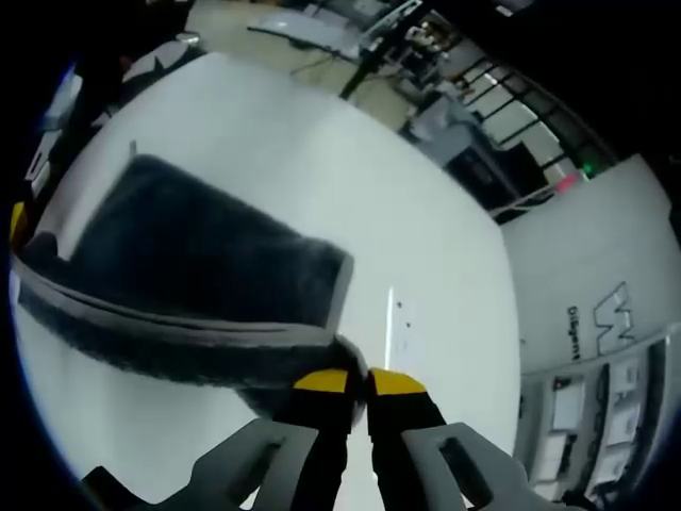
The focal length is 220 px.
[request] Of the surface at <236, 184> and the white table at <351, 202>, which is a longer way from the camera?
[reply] The white table at <351, 202>
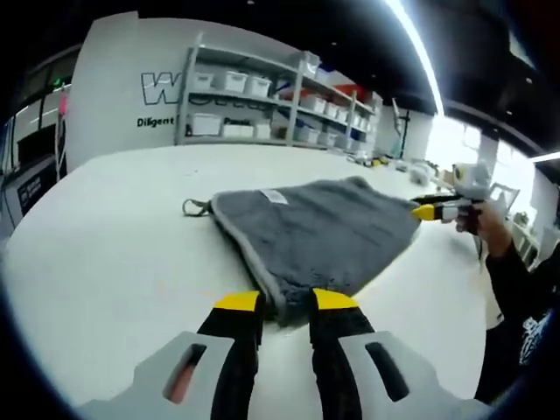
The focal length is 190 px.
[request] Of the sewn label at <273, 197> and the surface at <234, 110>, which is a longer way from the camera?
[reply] The surface at <234, 110>
